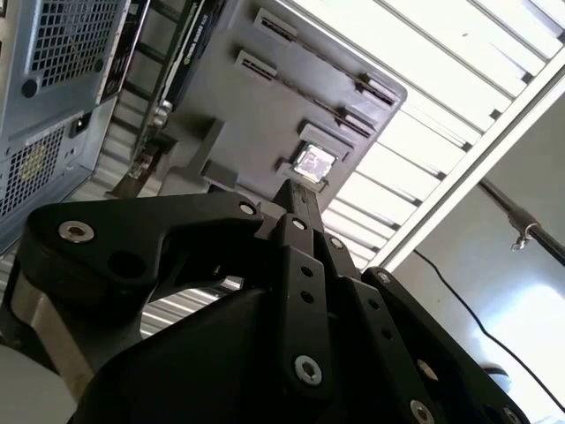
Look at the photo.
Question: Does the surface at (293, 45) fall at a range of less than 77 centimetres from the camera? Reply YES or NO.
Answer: YES

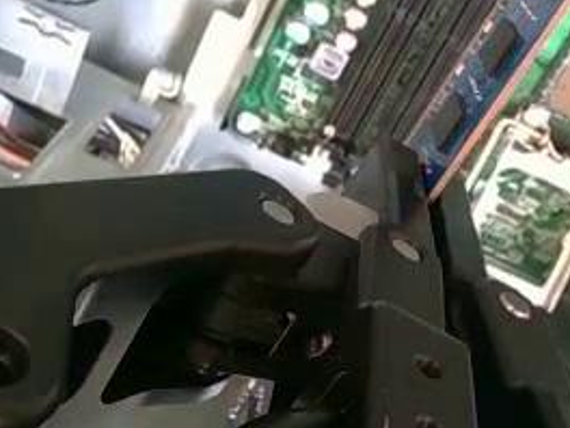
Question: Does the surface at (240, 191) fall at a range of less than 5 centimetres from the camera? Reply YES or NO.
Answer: NO

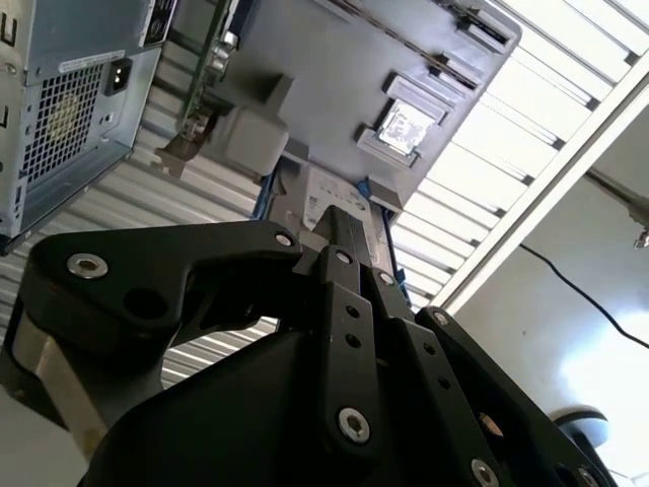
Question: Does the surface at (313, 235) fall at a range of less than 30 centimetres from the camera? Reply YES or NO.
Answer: YES

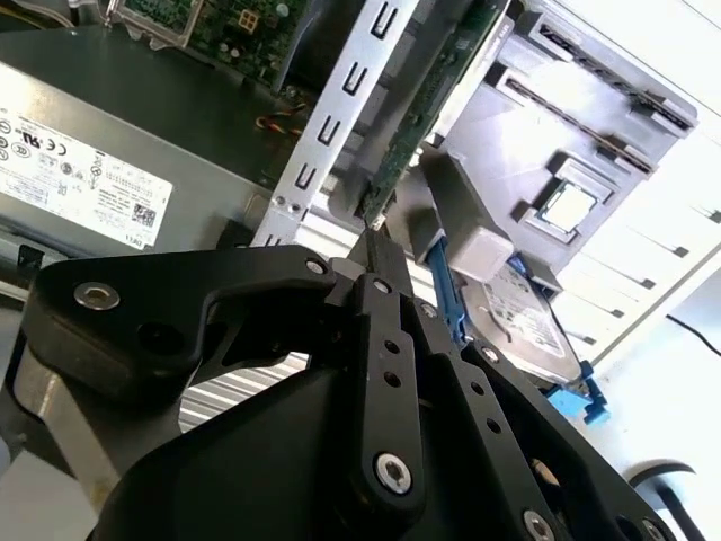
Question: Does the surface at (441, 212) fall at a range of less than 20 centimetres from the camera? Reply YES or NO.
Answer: NO

